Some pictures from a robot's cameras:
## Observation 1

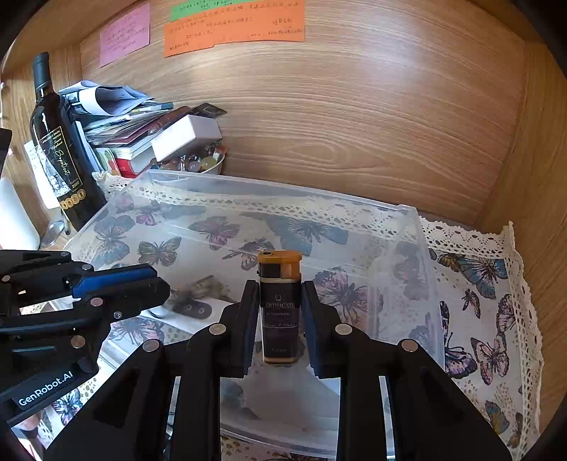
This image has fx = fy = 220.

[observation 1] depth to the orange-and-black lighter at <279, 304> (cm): 12
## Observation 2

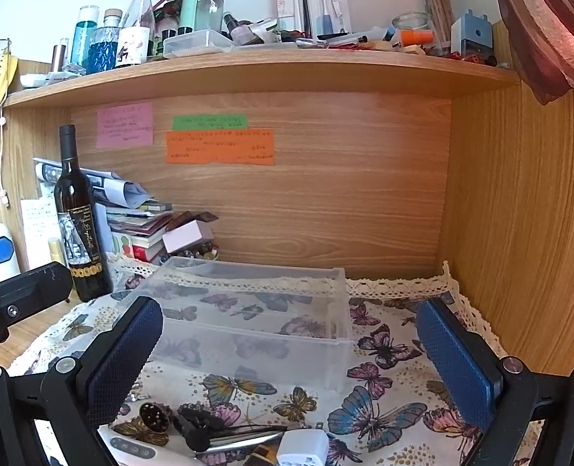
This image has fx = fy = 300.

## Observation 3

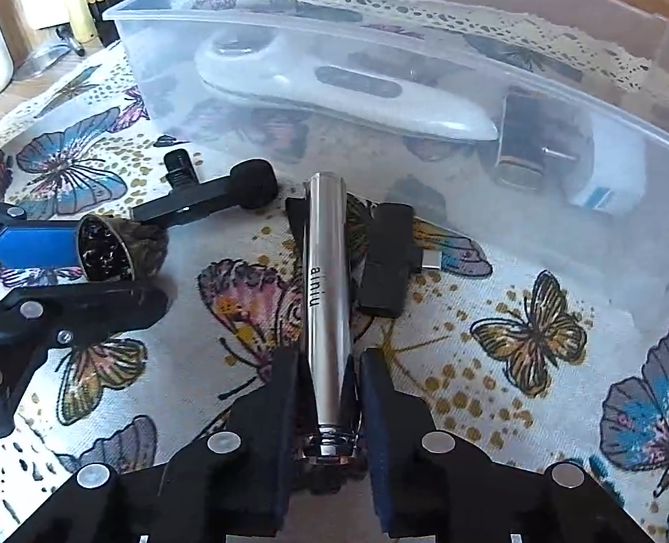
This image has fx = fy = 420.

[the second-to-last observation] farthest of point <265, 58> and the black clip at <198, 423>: point <265, 58>
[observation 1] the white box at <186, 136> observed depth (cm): 23
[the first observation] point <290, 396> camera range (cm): 12
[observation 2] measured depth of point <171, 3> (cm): 37
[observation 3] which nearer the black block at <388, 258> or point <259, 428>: point <259, 428>
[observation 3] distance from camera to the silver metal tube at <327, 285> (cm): 13
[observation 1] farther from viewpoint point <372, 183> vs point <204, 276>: point <372, 183>
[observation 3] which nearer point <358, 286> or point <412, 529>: point <412, 529>
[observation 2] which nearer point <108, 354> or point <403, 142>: point <108, 354>
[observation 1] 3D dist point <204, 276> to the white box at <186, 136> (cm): 17
